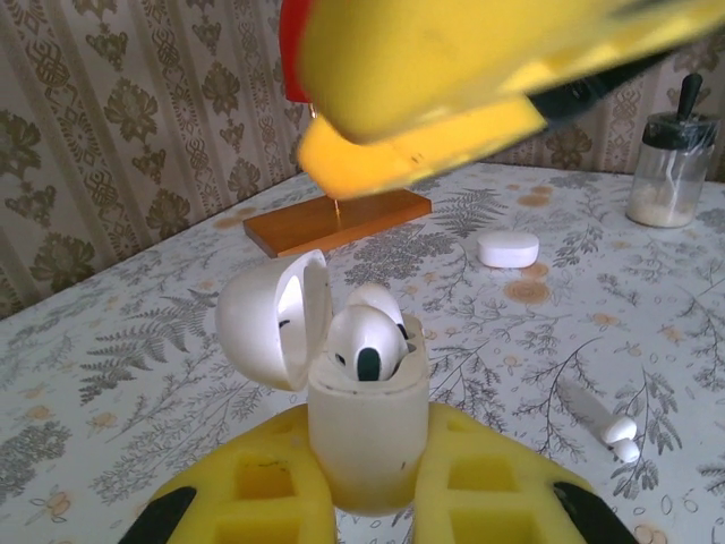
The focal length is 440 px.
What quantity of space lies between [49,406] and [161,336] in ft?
0.313

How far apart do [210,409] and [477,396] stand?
7.34 inches

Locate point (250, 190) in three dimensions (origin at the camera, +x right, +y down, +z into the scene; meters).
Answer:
(-0.186, -0.131, 0.710)

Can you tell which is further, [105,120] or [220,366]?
[105,120]

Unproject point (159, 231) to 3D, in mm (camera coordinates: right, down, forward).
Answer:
(-278, -55, 588)

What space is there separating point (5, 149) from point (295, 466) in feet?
1.728

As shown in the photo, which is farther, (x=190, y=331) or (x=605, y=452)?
(x=190, y=331)

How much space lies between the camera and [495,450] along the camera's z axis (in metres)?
0.069

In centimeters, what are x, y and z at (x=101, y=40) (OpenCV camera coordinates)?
(-29.5, -25.8, 48.5)

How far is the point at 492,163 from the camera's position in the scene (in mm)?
715

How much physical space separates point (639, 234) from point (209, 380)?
45.0cm

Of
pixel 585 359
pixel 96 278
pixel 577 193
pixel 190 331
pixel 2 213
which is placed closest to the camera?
pixel 585 359

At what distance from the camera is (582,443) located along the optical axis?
0.846 feet

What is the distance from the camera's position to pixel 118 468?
27.5cm

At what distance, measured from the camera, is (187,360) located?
359 millimetres

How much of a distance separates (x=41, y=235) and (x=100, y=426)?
27.8 cm

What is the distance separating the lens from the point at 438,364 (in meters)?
0.328

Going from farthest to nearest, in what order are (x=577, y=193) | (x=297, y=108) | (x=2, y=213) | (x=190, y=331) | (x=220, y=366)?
1. (x=297, y=108)
2. (x=577, y=193)
3. (x=2, y=213)
4. (x=190, y=331)
5. (x=220, y=366)

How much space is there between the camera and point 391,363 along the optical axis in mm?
72

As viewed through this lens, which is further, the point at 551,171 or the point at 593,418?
the point at 551,171

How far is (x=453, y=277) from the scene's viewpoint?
1.413 ft

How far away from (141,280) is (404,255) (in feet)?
0.966

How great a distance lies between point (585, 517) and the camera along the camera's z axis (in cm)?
5.4
